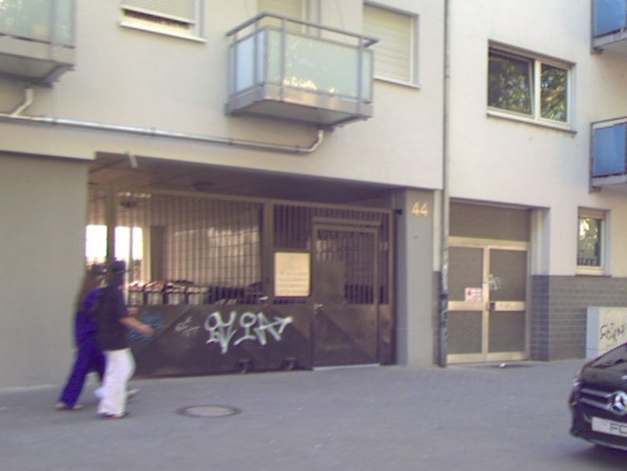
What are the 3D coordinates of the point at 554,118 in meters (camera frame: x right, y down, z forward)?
(4.84, -2.25, 16.27)

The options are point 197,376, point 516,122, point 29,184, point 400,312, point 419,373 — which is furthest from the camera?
point 516,122

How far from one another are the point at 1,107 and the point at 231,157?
120 inches

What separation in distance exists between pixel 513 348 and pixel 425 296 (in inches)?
107

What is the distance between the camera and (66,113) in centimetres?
1100

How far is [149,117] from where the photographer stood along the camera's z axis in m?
11.6

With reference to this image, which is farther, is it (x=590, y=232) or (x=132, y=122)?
(x=590, y=232)

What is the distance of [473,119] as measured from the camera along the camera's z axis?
49.0 ft

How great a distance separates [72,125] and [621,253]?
11.4 metres

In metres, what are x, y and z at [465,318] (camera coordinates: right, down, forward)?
(2.86, 1.49, 15.15)

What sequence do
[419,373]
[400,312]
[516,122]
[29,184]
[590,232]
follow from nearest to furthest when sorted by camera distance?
1. [29,184]
2. [419,373]
3. [400,312]
4. [516,122]
5. [590,232]

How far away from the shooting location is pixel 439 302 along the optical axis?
46.9 ft

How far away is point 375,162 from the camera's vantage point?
530 inches

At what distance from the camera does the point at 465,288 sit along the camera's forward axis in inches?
597

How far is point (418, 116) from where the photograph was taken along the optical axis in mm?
13973

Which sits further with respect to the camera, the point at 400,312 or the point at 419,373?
the point at 400,312

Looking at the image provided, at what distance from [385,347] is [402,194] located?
253 cm

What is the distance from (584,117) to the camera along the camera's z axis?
16.5 m

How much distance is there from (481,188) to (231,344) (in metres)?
5.52

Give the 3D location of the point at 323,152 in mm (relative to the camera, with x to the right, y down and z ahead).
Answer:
(187, -1228, 12979)

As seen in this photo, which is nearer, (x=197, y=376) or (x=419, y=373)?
(x=197, y=376)

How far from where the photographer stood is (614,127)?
1615cm

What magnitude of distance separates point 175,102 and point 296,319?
12.0ft
